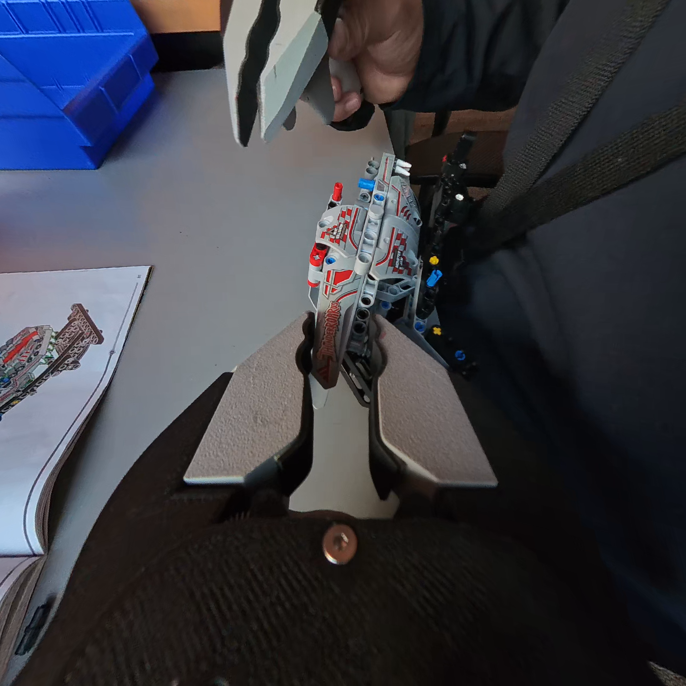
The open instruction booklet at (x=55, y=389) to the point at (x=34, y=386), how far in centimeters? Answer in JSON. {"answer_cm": 1.5}
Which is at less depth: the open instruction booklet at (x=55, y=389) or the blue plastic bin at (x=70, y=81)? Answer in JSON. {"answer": "open instruction booklet"}
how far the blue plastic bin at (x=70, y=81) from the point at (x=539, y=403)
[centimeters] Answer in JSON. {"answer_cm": 64.5}
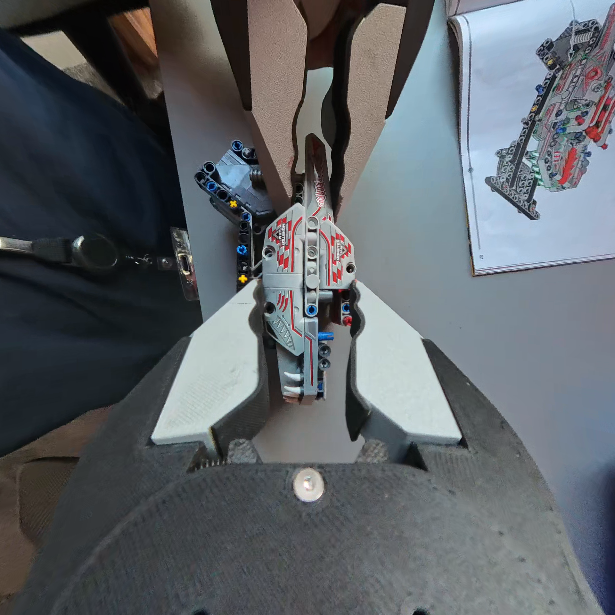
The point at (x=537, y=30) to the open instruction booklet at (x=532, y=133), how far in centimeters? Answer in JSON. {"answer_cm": 6.2}
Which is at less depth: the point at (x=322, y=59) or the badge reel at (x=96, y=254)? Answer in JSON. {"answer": "point at (x=322, y=59)"}
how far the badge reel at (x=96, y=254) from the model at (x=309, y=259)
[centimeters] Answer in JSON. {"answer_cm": 15.9}
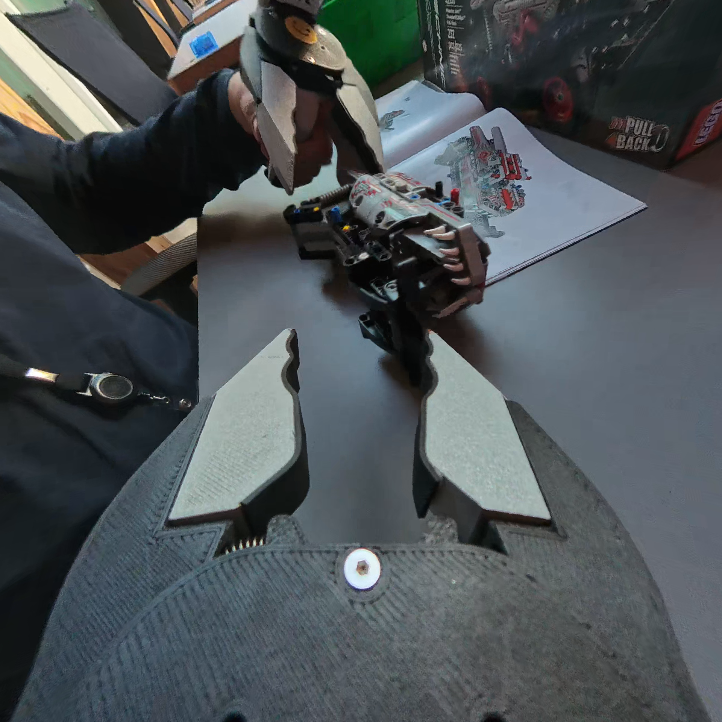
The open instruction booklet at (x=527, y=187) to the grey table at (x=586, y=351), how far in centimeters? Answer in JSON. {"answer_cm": 15.4}
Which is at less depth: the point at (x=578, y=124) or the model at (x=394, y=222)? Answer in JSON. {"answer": "model at (x=394, y=222)"}
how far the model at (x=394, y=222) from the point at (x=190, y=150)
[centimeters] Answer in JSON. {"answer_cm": 30.1}
